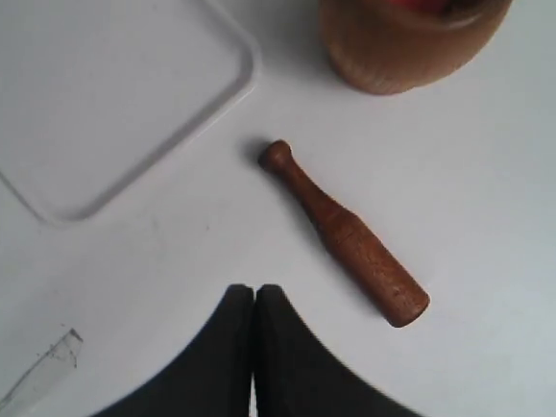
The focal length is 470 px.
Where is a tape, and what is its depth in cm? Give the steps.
Location: (33, 382)
Opposite edges: (23, 376), (44, 397)
Apparent span = √((44 - 23)² + (397 - 376)²) = 30 px
Actual span ≈ 2.0 cm
Distance = focal length · actual span / apparent span = 470 · 2.0 / 30 = 31.3 cm
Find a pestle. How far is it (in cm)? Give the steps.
Location: (345, 233)
Opposite edges: (323, 243), (356, 215)
Apparent span = √((356 - 323)² + (243 - 215)²) = 43 px
Actual span ≈ 2.9 cm
Distance = focal length · actual span / apparent span = 470 · 2.9 / 43 = 31.7 cm
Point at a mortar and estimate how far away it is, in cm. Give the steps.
Location: (409, 43)
Opposite edges: (326, 47), (482, 47)
Apparent span = 482 - 326 = 156 px
Actual span ≈ 8.5 cm
Distance = focal length · actual span / apparent span = 470 · 8.5 / 156 = 25.6 cm
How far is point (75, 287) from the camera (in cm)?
32.9
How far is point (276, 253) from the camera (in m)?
0.33
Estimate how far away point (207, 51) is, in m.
0.34
